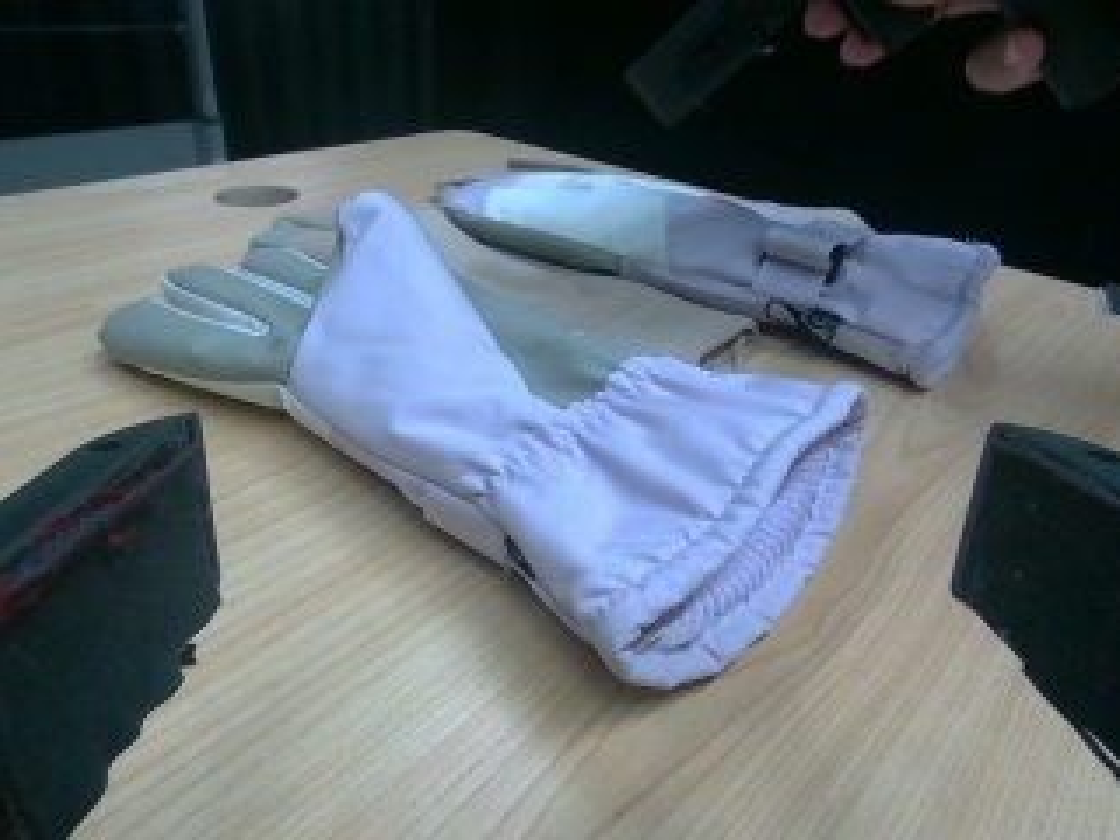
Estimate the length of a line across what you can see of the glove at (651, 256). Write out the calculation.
Real size ~ 22.8 cm
Edge pixels: (449, 217), (975, 320)
Size in the image = sqrt((975 - 449)**2 + (320 - 217)**2) = 536 px
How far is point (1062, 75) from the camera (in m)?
0.24
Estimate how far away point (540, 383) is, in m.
0.22
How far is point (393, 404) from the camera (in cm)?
19.8
